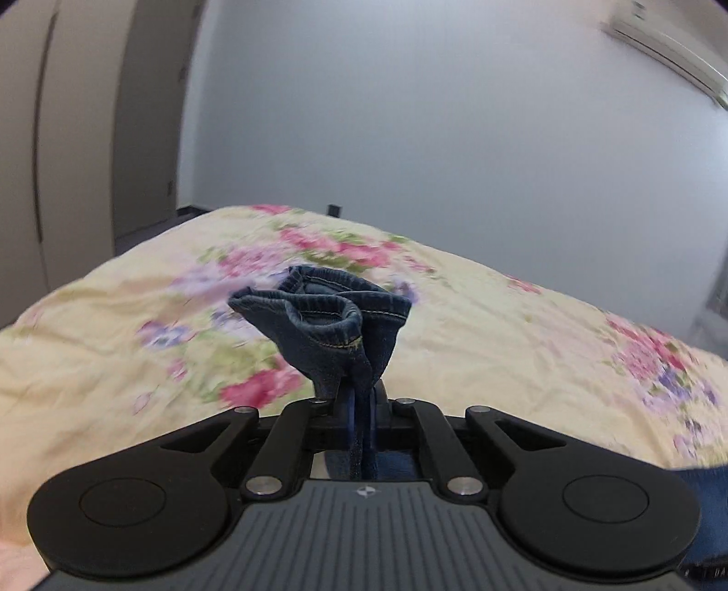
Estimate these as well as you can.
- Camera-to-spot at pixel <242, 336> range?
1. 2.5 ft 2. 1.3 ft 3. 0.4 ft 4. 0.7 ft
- 2.
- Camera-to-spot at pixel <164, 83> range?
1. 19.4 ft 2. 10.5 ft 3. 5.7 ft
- 3.
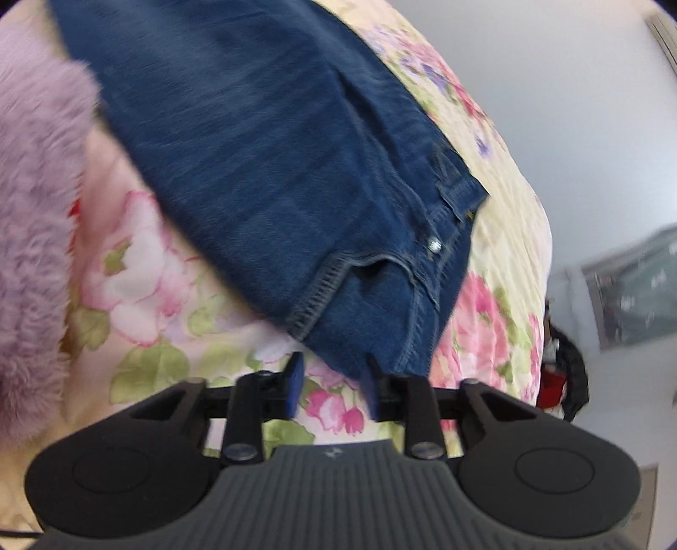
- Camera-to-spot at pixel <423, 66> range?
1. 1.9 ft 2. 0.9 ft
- 1.
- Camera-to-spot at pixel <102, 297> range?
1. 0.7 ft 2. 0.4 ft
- 2.
